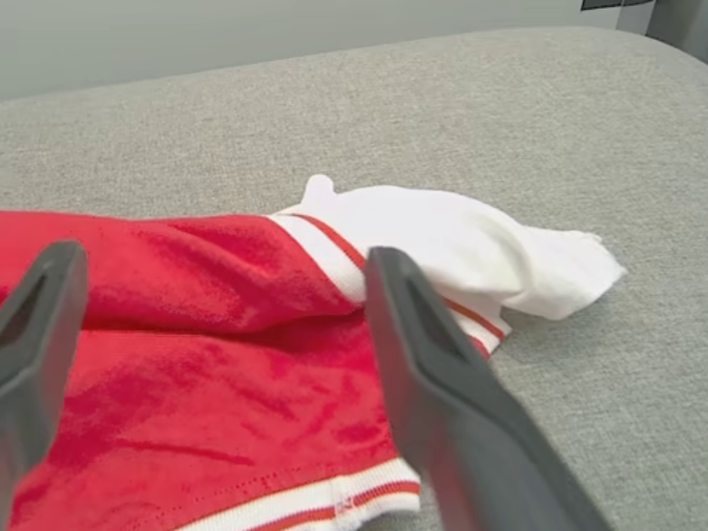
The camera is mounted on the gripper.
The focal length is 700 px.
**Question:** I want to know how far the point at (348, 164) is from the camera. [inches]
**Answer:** 13 in

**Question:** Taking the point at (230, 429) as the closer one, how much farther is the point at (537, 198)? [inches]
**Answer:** 4 in

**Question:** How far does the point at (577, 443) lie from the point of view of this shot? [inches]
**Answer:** 9 in

